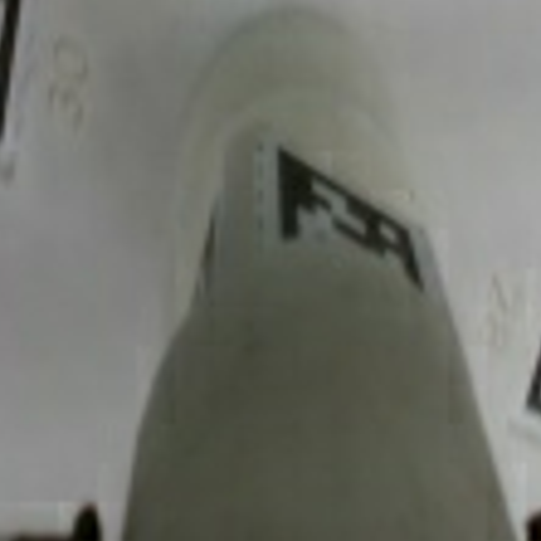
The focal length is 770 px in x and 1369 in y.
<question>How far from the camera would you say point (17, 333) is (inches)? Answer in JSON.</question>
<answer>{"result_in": 5.9}</answer>
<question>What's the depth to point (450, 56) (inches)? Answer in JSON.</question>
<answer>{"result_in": 5.5}</answer>
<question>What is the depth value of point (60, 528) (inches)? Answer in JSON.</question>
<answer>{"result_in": 6.3}</answer>
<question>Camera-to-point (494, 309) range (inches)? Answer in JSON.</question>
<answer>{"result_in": 6.0}</answer>
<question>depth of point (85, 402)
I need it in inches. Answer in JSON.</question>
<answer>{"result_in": 6.1}</answer>
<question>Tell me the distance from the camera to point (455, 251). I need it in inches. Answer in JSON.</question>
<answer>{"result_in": 5.9}</answer>
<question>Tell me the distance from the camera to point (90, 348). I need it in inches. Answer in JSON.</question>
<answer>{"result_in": 6.0}</answer>
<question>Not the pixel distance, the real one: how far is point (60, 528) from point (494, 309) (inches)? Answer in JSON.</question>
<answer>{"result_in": 3.6}</answer>
